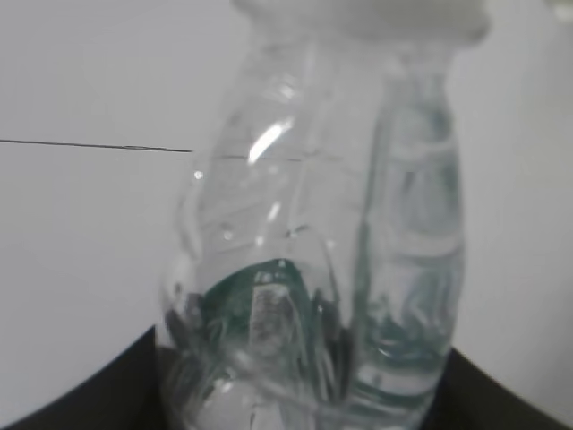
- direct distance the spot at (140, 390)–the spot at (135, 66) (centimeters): 22.5
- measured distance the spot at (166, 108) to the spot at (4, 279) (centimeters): 12.5
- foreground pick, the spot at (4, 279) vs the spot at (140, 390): spot at (140, 390)
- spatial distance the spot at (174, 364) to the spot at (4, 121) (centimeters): 22.2
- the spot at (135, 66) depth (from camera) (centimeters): 25.9
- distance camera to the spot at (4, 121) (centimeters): 24.7
